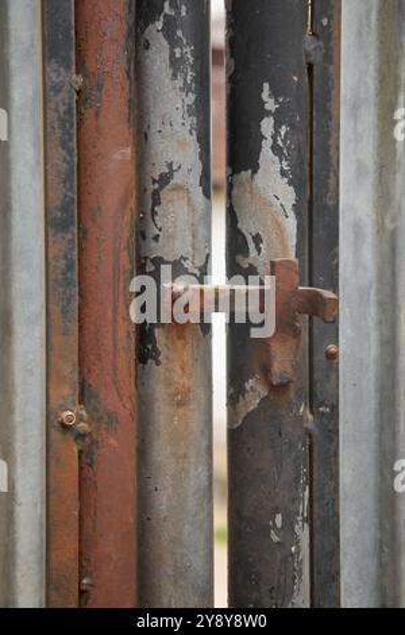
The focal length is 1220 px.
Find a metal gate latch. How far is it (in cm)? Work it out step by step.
Location: (284, 312)
Opposite edges: (165, 285), (335, 320)
Size in pixels = sqrt((335 - 165)^2 + (320 - 285)^2) = 174 px
True size ≈ 12.0 cm
Depth = focal length * true size / size in pixels = 1220 * 12.0 / 174 = 84.1 cm
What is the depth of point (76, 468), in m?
0.81
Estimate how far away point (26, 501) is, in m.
0.84
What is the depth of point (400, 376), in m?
0.93
